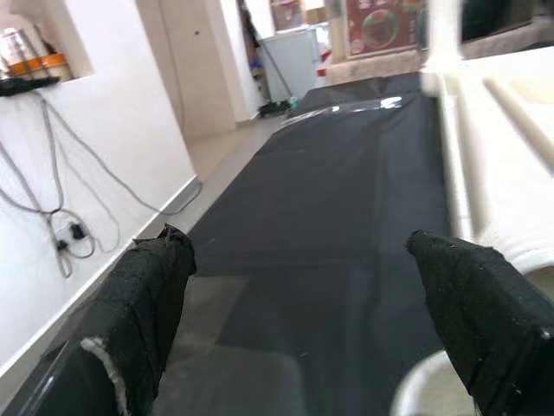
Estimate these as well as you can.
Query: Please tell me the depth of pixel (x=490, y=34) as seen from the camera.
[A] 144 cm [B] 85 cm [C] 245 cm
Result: B
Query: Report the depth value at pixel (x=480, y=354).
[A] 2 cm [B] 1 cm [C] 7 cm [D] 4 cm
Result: C
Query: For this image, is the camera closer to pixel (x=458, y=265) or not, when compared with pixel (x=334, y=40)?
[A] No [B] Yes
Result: B
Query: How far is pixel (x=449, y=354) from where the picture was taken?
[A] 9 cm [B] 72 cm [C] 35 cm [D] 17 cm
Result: A
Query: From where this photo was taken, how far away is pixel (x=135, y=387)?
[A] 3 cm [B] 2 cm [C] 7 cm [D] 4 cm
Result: C
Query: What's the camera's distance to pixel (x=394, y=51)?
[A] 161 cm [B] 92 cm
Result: B
